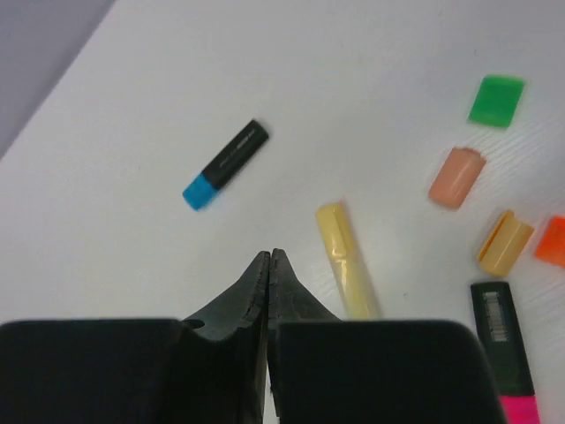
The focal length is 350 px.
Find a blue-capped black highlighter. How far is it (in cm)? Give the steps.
Pixel: (225, 164)
Edges: (189, 205), (262, 126)
Size in pixels = √((262 - 189)² + (205 - 126)²) = 108 px
True size ≈ 10.5 cm
Depth = focal length × true size / size in pixels = 350 × 10.5 / 108 = 34.0 cm
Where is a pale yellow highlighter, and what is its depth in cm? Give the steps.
Pixel: (345, 261)
Edges: (331, 268), (362, 258)
Size in pixels = √((362 - 331)² + (268 - 258)²) = 33 px
True size ≈ 2.5 cm
Depth = focal length × true size / size in pixels = 350 × 2.5 / 33 = 26.5 cm
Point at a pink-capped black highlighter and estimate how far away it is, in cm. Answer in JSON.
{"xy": [505, 349], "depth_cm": 22.7}
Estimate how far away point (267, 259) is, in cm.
13.3
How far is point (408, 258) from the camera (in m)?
0.267
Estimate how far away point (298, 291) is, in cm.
9.8
